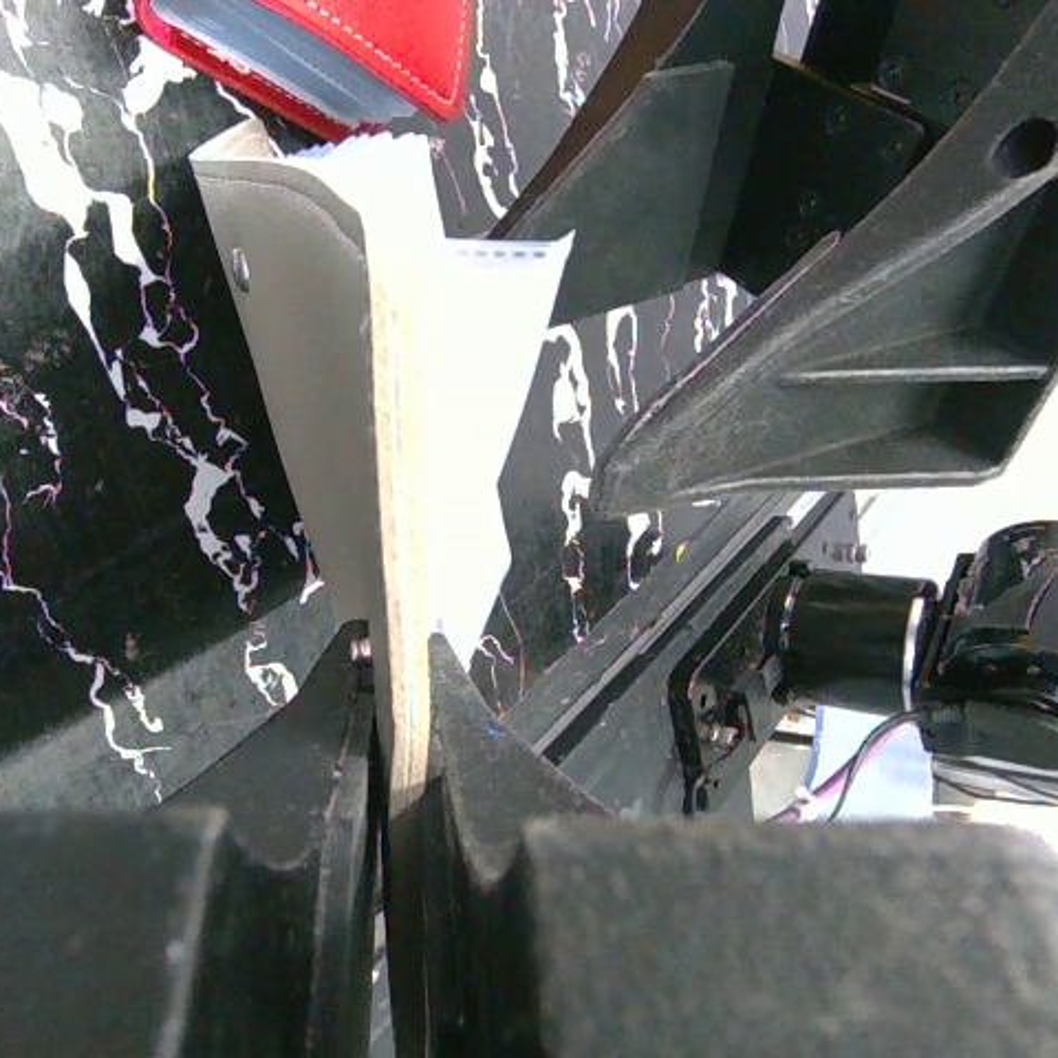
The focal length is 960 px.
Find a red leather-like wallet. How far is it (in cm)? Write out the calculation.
Pixel: (347, 65)
Endpoints: (197, 69), (466, 69)
Size in the image = 466 - 197 = 269 px
Real size ≈ 5.8 cm
Depth = focal length · real size / size in the image = 960 · 5.8 / 269 = 20.7 cm
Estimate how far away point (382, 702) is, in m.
0.107
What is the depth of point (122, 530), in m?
0.192
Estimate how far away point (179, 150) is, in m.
0.195
